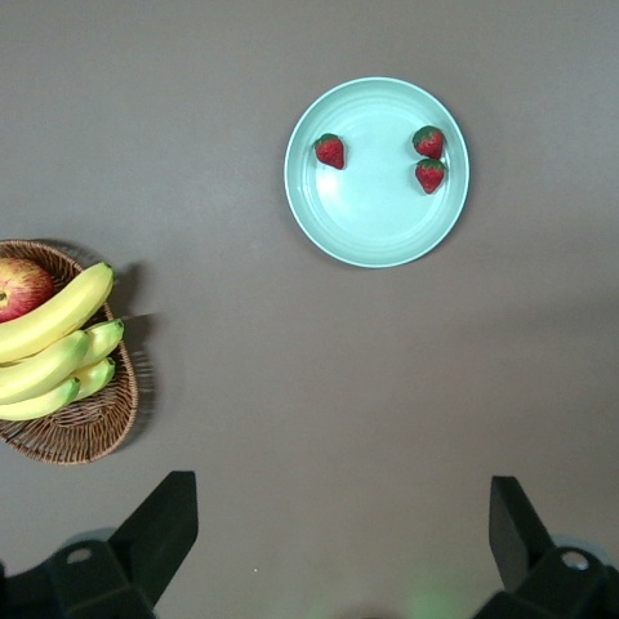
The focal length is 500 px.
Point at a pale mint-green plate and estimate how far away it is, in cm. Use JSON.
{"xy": [366, 213], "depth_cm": 56.3}
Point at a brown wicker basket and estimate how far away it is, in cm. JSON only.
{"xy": [92, 426], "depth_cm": 62.3}
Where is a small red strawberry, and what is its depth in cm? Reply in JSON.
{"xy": [329, 151], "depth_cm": 52.7}
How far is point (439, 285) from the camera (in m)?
0.585
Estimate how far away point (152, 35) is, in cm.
53.6
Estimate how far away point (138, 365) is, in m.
0.616
